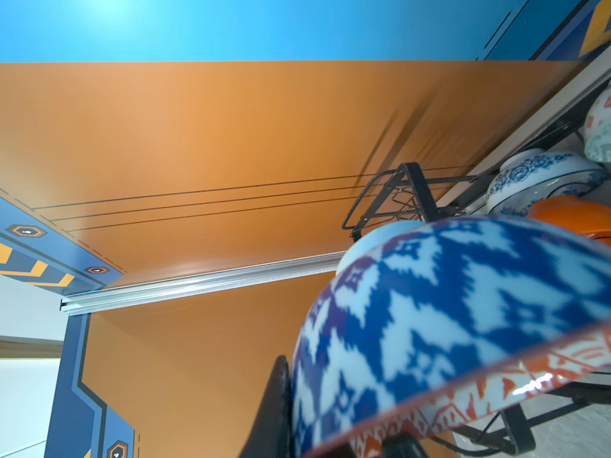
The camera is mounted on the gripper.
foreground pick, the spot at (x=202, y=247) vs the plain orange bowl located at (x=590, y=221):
the plain orange bowl located at (x=590, y=221)
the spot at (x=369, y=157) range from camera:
43 cm
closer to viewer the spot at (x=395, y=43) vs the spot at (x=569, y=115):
the spot at (x=395, y=43)
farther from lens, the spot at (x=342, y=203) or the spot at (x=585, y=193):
the spot at (x=342, y=203)
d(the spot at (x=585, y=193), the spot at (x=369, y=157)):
27 cm
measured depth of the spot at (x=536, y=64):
33 cm
